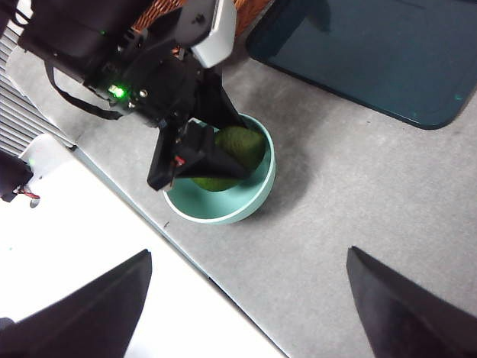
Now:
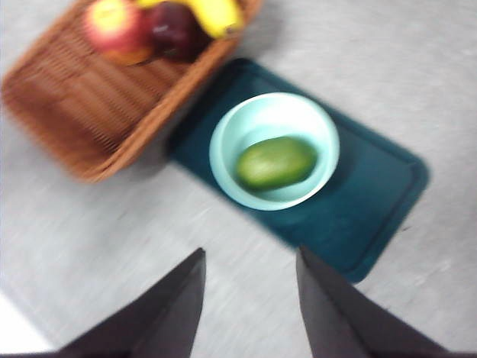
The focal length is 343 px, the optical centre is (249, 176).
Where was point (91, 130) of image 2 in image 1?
hidden
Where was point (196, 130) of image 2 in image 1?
[272, 27]
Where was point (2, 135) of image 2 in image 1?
hidden
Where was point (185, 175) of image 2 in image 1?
[263, 65]
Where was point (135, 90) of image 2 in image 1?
hidden
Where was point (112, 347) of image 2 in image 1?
on the gripper
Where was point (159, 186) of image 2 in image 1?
[240, 78]
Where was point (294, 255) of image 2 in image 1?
[375, 110]
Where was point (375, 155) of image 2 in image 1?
[455, 8]
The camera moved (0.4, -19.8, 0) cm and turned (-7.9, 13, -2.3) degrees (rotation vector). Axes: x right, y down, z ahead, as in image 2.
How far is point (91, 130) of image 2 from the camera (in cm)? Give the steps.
Match in image 1: hidden, so can't triangulate
Depth by eye ≈ 43.1 cm
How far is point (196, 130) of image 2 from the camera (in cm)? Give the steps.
Match in image 1: (272, 27)
Lens distortion: small
Corrected for the turn = (272, 27) rotated by (7.9, -13, 2.3) degrees = (200, -35)
Parallax in y = -35 - 130 = -165 px
Pixels from centre = -35 - 176 = -211 px
Depth = (focal length × move down - pixels from centre × move ahead) / parallax = (343 × (-19.8) - (-211) × 0) / (-165) = (-6791.4 - 0) / (-165) = -6791.4 / (-165) = 41.2 cm
